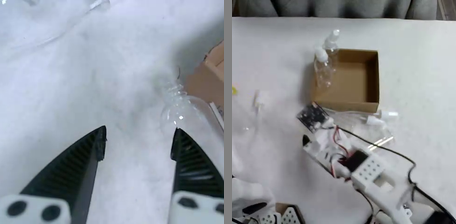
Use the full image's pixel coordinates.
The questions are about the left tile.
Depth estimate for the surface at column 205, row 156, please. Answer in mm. approx. 104 millimetres
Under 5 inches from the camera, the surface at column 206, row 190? yep
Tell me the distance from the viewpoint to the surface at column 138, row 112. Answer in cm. approx. 20.1 centimetres
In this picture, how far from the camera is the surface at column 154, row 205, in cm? approx. 17.2 centimetres
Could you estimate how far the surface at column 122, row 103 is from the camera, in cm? approx. 20.4 centimetres
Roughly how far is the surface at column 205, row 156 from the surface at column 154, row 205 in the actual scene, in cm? approx. 8.8 centimetres
